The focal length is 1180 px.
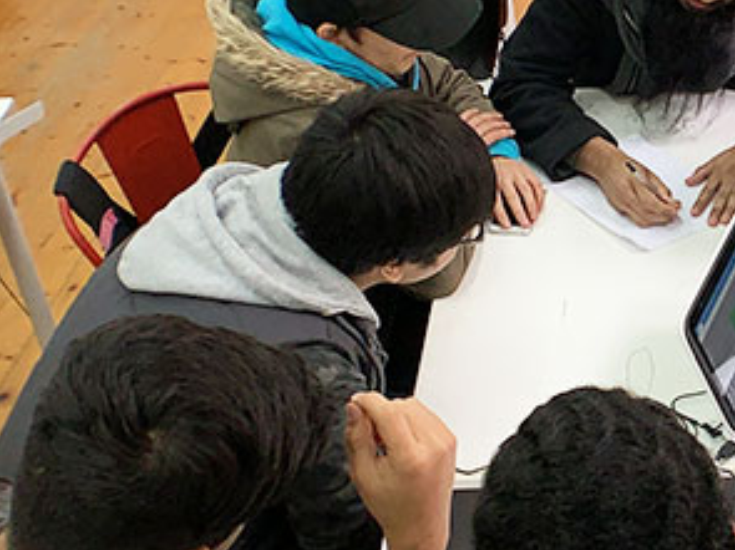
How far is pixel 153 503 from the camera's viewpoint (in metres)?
0.94

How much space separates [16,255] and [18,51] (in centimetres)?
209

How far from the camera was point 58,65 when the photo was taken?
13.5ft

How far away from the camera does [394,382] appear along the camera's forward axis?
5.98 feet

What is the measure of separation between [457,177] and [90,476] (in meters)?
0.62

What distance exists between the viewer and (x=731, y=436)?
1379mm

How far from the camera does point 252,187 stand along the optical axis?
1474mm

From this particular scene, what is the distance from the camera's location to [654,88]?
212cm

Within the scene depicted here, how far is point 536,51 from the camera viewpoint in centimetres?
216

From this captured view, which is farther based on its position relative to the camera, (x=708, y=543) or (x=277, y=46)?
(x=277, y=46)

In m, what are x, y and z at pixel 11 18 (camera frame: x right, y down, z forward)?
(-1.29, -0.94, 4.51)

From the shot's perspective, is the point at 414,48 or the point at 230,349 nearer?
the point at 230,349

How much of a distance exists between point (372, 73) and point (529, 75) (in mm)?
398

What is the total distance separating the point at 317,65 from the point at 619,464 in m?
1.13

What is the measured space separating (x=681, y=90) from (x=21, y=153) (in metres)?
2.17

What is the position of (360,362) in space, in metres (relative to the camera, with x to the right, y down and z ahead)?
(-0.01, 0.10, 1.42)

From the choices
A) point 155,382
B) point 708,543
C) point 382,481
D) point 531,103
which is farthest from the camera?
point 531,103

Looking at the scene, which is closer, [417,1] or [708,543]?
[708,543]

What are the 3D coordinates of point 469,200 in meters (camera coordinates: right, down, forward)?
(0.13, -0.09, 1.42)

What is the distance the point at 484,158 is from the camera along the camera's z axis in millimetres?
1446

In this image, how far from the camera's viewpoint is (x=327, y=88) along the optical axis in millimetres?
1785

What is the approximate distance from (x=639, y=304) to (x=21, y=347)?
173 cm

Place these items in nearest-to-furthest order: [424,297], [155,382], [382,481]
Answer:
[155,382] < [382,481] < [424,297]
